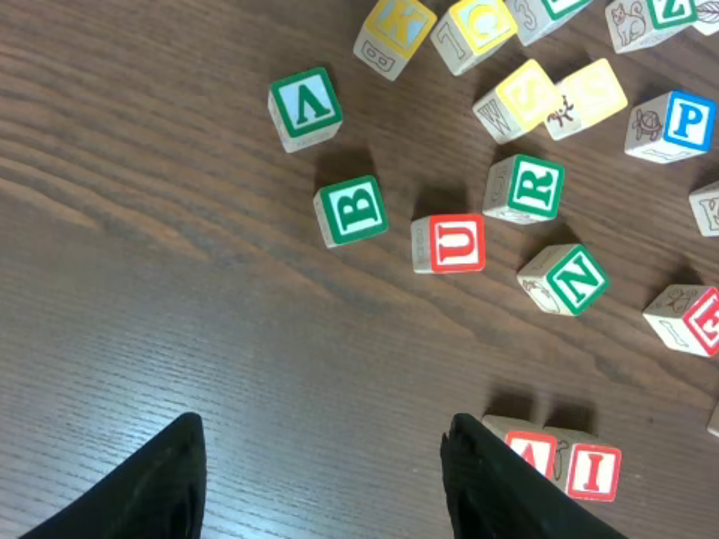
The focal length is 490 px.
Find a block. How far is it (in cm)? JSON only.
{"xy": [671, 122], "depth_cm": 27.3}
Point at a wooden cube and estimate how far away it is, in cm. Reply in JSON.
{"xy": [519, 104], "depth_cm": 26.0}
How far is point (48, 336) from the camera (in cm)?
25.8
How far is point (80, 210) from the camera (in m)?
0.260
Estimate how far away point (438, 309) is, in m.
0.285
